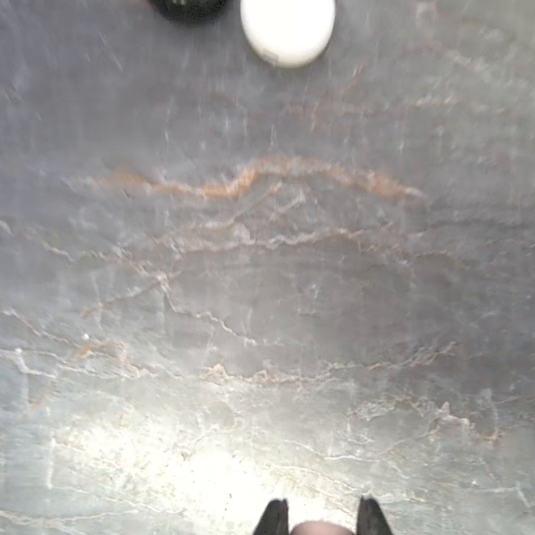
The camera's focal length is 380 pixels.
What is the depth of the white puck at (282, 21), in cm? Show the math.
Actual span ≈ 4.9 cm
Endpoints: (241, 21), (334, 21)
Apparent span = 334 − 241 = 93 px
Distance from the camera = focal length × actual span / apparent span = 380 × 4.9 / 93 = 20.0 cm
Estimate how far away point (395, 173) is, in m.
0.217
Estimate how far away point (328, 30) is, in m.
0.207
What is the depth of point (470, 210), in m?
0.220
